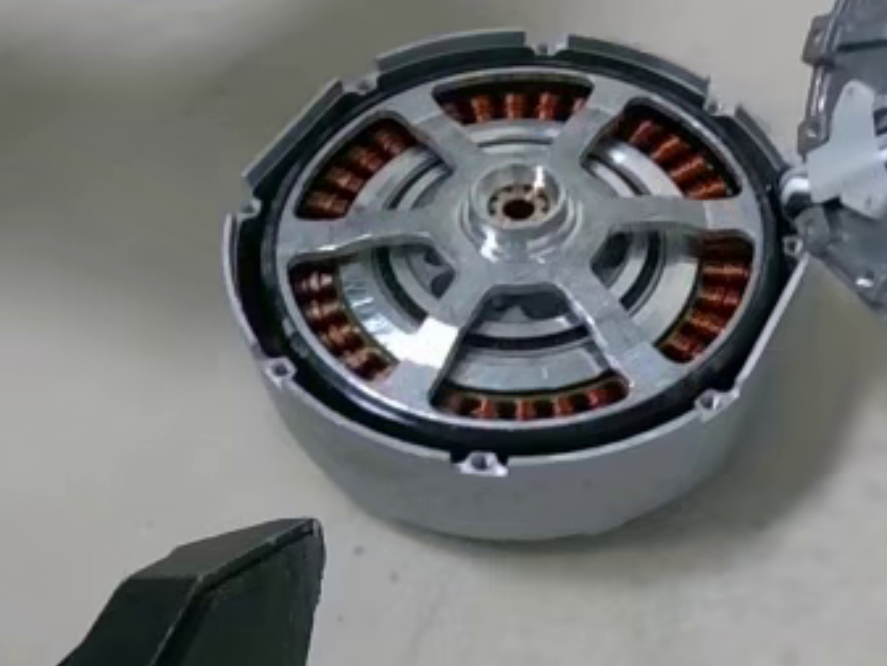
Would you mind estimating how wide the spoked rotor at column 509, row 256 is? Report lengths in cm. Just about 8.7 cm.
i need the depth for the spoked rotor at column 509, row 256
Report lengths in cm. It's 16.5 cm away.
